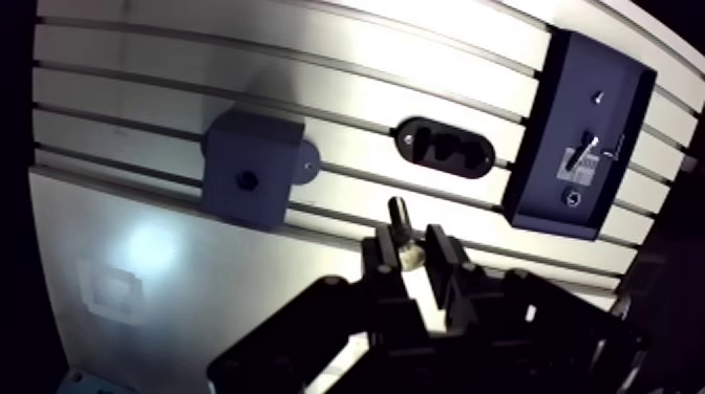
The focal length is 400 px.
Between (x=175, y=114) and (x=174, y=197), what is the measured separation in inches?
3.66

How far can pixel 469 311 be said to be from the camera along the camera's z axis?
11.0cm

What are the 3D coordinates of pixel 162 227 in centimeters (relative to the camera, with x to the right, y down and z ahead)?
(-19.1, 2.9, 41.1)

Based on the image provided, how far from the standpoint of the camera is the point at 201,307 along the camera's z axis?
18.16 inches

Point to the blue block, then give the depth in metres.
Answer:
[249, 168], 0.319 metres

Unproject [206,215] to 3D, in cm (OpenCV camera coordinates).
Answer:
(-13.8, 1.5, 40.9)

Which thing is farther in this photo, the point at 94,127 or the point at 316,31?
the point at 94,127

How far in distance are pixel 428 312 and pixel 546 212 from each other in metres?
0.182

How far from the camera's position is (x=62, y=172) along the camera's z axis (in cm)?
39.2

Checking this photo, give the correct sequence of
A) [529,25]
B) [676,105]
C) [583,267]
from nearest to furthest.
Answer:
[529,25] → [676,105] → [583,267]

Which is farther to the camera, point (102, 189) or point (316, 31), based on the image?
point (102, 189)

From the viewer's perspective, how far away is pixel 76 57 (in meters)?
0.336

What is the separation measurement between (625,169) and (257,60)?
1.310ft

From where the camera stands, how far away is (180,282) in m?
0.444

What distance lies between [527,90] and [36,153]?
0.554 m

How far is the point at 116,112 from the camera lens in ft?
1.199

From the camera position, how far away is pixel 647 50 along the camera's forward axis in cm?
32.7

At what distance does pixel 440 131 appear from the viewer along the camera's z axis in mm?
367
